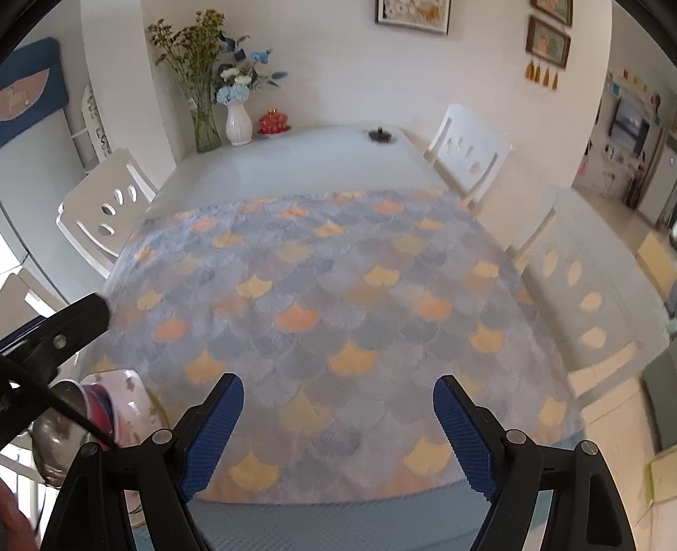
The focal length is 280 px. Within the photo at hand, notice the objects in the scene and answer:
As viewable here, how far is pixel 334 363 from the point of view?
33.3cm

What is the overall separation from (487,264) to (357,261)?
231 mm

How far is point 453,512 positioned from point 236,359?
12.55 inches

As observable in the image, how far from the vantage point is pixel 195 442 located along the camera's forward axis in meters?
0.066

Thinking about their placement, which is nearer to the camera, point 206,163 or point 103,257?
point 103,257

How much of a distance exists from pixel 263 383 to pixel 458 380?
0.785 feet

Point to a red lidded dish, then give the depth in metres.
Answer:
(273, 122), 0.834 metres

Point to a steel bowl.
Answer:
(62,429)

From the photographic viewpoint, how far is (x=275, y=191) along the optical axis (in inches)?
24.28

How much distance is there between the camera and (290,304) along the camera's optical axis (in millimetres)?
394

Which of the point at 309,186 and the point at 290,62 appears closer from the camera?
the point at 309,186

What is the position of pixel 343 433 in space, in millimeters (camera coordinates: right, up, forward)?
(6, -169, 274)

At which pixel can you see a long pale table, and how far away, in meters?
(313, 159), 0.738 meters

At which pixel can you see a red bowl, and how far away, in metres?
[101, 411], 0.175 metres

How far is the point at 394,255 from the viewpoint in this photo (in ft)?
1.514

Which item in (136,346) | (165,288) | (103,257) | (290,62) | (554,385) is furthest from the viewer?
(290,62)

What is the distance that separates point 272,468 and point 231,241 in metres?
0.387

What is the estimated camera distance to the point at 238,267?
446 mm

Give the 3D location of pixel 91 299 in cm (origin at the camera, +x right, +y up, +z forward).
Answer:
(-10.9, -0.7, 9.0)

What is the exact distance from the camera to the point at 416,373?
1.058ft

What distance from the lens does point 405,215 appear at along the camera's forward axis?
0.548m
